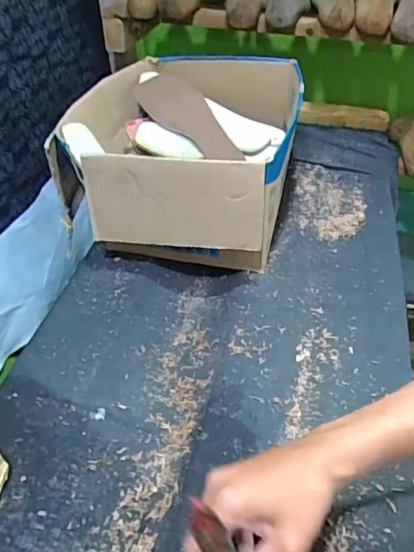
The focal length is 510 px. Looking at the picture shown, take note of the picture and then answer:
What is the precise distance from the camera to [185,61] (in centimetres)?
85.7

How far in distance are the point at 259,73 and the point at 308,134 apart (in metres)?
0.21

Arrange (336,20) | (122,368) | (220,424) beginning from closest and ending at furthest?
(220,424)
(122,368)
(336,20)

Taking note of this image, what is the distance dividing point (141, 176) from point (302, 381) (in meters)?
0.32

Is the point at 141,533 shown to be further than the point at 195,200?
No

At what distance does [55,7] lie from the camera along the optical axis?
0.92 m

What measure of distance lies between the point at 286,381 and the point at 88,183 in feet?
1.15

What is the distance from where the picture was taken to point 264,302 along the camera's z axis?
688 millimetres

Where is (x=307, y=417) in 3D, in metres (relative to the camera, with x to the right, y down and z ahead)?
(0.113, 0.158, 0.557)

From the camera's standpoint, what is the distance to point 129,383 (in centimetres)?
61.3

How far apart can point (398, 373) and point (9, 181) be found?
26.13 inches

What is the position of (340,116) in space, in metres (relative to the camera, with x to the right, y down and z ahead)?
(0.282, -0.333, 1.084)

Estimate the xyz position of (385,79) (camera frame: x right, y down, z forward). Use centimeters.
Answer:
(44.1, -48.2, 126.9)

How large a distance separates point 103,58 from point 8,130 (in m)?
0.36

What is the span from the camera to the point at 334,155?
0.98m

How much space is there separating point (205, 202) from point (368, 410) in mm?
343

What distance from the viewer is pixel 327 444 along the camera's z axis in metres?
0.39

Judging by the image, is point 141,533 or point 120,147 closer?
point 141,533

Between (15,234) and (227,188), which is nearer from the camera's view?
(227,188)

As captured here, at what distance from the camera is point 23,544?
462 mm

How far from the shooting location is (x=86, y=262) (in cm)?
74.6

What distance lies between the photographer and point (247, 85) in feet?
2.79

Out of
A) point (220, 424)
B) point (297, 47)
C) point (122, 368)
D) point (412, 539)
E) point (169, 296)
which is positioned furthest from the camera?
point (297, 47)
